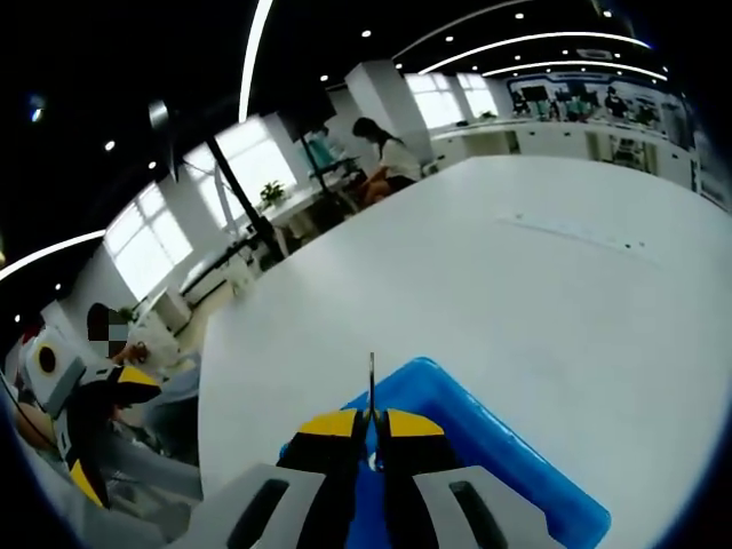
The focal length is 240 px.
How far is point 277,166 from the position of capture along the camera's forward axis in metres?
3.587

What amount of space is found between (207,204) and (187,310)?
184.9cm

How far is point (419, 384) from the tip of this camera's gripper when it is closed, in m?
0.042

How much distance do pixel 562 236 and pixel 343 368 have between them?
0.345 m

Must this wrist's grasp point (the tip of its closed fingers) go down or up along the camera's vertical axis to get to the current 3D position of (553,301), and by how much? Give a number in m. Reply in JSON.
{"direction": "up", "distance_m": 0.053}

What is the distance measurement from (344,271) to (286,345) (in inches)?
6.72

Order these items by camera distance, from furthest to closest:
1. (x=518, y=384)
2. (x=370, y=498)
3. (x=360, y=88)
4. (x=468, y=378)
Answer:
(x=360, y=88)
(x=468, y=378)
(x=518, y=384)
(x=370, y=498)

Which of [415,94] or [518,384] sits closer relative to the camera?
[518,384]

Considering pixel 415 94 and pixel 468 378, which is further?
pixel 415 94

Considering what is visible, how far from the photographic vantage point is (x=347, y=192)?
209.9 centimetres

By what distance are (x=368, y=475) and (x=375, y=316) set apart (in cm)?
18.7

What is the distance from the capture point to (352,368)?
0.239 metres

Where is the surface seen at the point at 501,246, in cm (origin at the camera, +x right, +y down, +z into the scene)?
(18.7, -6.6, 30.0)

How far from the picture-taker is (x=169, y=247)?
3069 mm

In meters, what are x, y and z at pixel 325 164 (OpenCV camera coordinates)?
(-0.316, -0.934, 1.556)

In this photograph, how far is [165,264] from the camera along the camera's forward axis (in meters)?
3.100

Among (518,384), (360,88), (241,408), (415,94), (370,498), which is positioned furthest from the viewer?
(415,94)

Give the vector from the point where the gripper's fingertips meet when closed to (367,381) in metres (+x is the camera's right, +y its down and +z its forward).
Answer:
(-0.005, 0.022, 0.093)

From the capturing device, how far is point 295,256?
62.2 centimetres

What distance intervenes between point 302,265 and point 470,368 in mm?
443

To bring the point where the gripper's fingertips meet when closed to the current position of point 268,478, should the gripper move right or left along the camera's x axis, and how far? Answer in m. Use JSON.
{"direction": "left", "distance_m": 0.031}

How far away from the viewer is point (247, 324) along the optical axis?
1.381ft

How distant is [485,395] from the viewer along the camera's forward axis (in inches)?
6.31

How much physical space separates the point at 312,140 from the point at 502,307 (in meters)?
1.796

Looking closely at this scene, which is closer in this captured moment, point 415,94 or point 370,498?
point 370,498

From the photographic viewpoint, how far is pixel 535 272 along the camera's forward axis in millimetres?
234

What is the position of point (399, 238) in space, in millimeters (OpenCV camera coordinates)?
(58, -103, 448)
